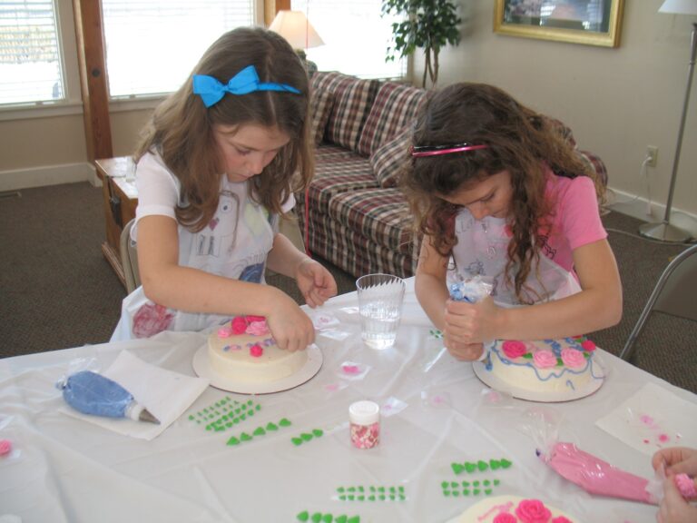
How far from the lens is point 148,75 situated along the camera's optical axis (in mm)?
4914

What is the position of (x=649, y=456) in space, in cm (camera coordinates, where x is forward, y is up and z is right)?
(102, -29, 45)

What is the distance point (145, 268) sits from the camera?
1.21 meters

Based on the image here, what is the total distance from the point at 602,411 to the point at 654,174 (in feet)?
11.2

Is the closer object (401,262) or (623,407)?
(623,407)

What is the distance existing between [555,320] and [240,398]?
1.87 feet

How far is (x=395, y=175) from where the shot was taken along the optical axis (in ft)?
11.1

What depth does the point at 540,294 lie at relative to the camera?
150 cm

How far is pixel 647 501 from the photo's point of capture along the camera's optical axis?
3.00 feet

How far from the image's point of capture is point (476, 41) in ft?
17.2

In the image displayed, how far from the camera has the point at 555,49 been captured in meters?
4.57

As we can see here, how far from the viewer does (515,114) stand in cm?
125

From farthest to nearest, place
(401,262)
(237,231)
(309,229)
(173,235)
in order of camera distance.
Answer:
(309,229) → (401,262) → (237,231) → (173,235)

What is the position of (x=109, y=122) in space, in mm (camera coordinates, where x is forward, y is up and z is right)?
(4738, 970, -1666)

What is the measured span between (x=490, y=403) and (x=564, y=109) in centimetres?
389

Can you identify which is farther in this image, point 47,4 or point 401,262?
point 47,4

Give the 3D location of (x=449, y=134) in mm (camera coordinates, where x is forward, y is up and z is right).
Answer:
(1210, 225, 180)

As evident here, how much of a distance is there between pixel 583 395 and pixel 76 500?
0.80m

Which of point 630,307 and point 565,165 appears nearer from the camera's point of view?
point 565,165

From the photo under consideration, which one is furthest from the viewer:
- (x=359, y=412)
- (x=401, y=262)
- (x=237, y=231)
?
(x=401, y=262)

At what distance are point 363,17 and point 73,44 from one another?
2305mm

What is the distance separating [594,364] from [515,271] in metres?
0.31

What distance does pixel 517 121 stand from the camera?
125 cm
